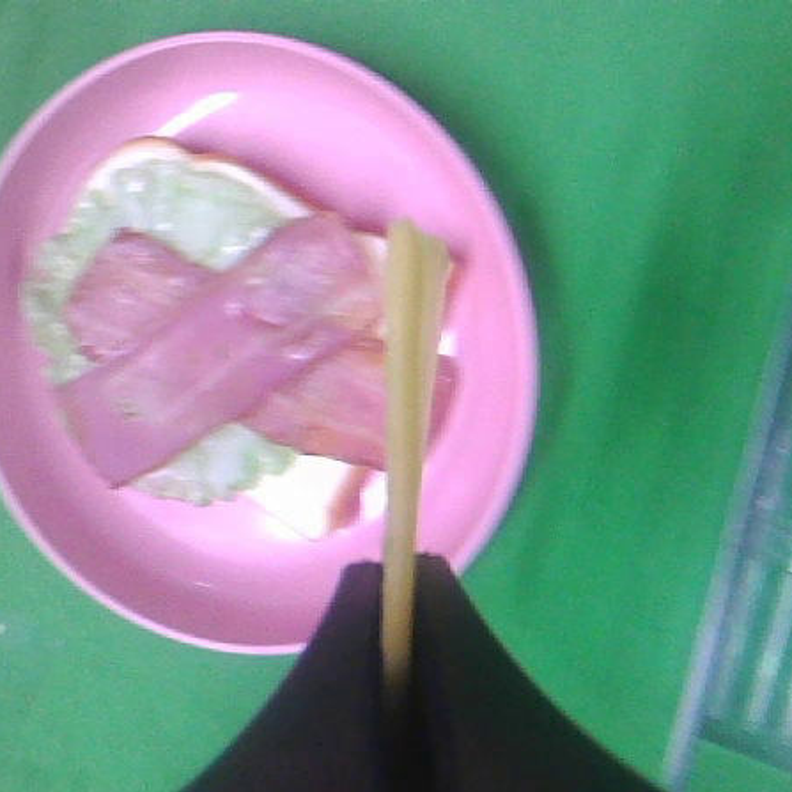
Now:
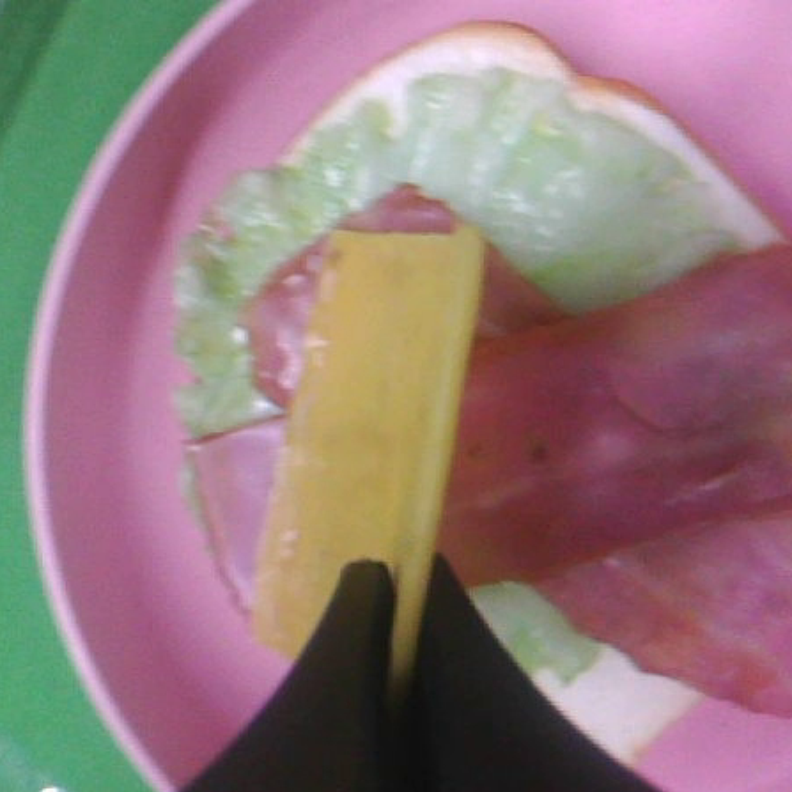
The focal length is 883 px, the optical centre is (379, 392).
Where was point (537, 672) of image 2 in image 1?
[262, 472]
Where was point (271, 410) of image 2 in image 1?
[90, 364]
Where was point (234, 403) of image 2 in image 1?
[71, 366]
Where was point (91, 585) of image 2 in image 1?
[22, 488]
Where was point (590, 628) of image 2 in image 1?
[272, 439]
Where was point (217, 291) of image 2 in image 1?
[46, 307]
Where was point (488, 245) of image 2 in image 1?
[172, 250]
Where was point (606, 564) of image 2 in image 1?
[273, 402]
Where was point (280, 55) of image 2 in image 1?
[53, 174]
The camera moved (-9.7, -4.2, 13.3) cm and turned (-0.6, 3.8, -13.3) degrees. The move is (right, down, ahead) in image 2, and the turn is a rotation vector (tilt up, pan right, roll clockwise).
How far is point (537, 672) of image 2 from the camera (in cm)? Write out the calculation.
Match in image 1: (262, 472)
Lens distortion: small
With the camera's turn undone = (262, 472) rotated by (0.6, -3.8, 13.3) degrees = (188, 427)
Shift in x = 188 - 537 = -349 px
Pixels from centre = 188 - 379 = -191 px
Depth = (focal length × move right - pixels from centre × move ahead) / shift = (883 × (-9.7) - (-191) × 13.3) / (-349) = (-8565.1 - (-2540.3)) / (-349) = -6024.8 / (-349) = 17.3 cm
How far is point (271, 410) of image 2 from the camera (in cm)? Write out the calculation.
Match in image 1: (90, 364)
Lens distortion: small
With the camera's turn undone = (90, 364) rotated by (0.6, -3.8, 13.3) degrees = (40, 280)
Shift in x = 40 - 271 = -231 px
Pixels from centre = 40 - 379 = -339 px
Depth = (focal length × move right - pixels from centre × move ahead) / shift = (883 × (-9.7) - (-339) × 13.3) / (-231) = (-8565.1 - (-4508.7)) / (-231) = -4056.4 / (-231) = 17.6 cm
